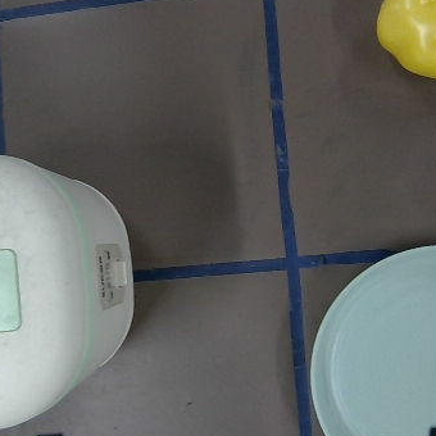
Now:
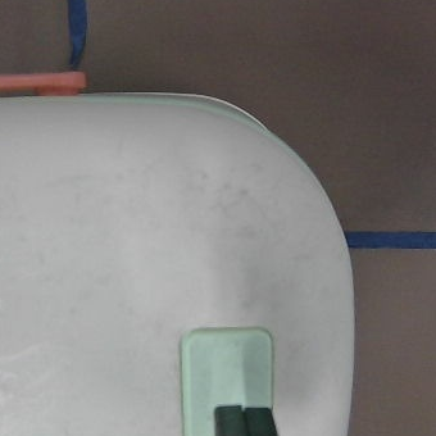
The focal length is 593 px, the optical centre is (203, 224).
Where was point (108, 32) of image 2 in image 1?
[17, 151]
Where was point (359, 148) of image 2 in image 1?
[179, 208]
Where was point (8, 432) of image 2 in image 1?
out of view
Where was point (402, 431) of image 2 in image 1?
[241, 422]
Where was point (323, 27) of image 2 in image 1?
[146, 135]
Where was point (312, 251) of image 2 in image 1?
[34, 210]
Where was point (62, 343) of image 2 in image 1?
out of view
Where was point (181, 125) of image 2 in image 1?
out of view
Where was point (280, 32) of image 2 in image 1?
[120, 141]
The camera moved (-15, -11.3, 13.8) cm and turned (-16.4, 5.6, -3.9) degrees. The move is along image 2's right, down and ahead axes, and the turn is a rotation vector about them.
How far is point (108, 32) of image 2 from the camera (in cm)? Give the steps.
Same point in image 1: (17, 151)
Lens distortion: small
With the camera's turn undone = (17, 151) rotated by (16.4, -5.6, 3.9) degrees = (-56, -56)
Parallax in x = -56 - 108 = -164 px
Pixels from centre = -56 - 203 = -259 px
Depth = (focal length * move right - pixels from centre * move ahead) / parallax = (593 * (-15) - (-259) * 13.8) / (-164) = (-8895 - (-3574.2)) / (-164) = -5320.8 / (-164) = 32.4 cm
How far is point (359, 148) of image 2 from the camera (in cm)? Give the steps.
Same point in image 1: (179, 208)
Lens distortion: small
With the camera's turn undone = (179, 208) rotated by (16.4, -5.6, 3.9) degrees = (125, 27)
Parallax in x = 125 - 359 = -234 px
Pixels from centre = 125 - 203 = -78 px
Depth = (focal length * move right - pixels from centre * move ahead) / parallax = (593 * (-15) - (-78) * 13.8) / (-234) = (-8895 - (-1076.4)) / (-234) = -7818.6 / (-234) = 33.4 cm
